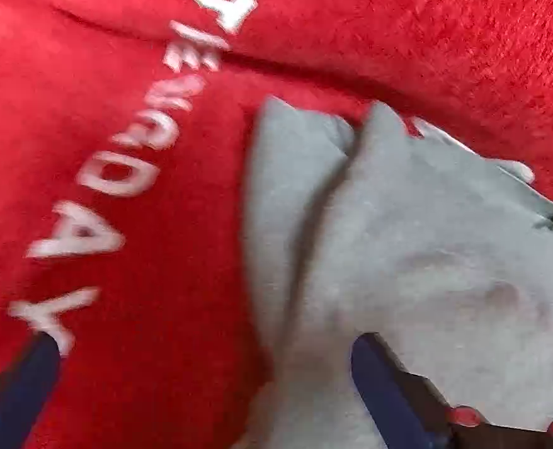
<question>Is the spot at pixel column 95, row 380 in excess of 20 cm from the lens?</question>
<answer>No.</answer>
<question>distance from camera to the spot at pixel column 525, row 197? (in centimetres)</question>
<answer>Estimated at 28.7 cm.</answer>
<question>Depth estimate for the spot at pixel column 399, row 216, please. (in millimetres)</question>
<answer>Roughly 208 mm from the viewpoint.</answer>
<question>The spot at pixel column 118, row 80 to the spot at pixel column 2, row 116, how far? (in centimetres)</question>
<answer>Approximately 7.8 cm.</answer>
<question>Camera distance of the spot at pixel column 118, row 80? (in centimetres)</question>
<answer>That's 21.6 cm.</answer>
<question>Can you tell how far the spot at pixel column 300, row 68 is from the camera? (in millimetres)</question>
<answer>Approximately 232 mm.</answer>
